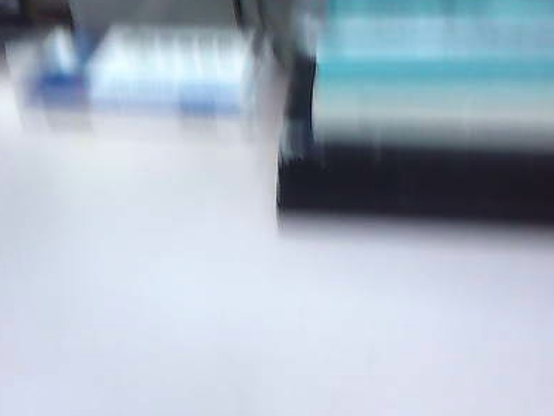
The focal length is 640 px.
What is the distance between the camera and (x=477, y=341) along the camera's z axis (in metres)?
0.300

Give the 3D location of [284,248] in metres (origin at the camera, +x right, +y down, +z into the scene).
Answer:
(0.004, 0.023, 0.362)

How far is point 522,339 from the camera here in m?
0.302

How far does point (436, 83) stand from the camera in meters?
0.370

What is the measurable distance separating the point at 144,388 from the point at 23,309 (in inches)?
3.43

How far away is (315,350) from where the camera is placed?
29.6 cm

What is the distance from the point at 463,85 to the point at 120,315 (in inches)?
8.91

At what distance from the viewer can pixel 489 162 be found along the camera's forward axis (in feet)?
1.198

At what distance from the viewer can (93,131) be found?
494 millimetres

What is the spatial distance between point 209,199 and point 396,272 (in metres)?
0.130

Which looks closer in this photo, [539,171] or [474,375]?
[474,375]

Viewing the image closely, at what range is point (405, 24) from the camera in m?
0.388

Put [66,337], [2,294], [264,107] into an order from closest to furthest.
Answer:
1. [66,337]
2. [2,294]
3. [264,107]

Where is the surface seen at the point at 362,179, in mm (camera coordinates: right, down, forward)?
(49, -16, 371)

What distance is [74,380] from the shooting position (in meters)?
0.281

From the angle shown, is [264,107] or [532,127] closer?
[532,127]

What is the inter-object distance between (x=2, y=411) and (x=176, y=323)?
8.5cm

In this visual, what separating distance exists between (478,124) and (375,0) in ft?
0.403

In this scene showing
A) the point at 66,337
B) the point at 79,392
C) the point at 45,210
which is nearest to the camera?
the point at 79,392

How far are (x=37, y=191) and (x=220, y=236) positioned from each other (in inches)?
5.35

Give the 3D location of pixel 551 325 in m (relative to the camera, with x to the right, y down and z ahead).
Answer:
(0.129, 0.055, 0.310)

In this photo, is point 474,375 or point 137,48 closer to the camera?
point 474,375

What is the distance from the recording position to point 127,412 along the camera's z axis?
0.871 feet
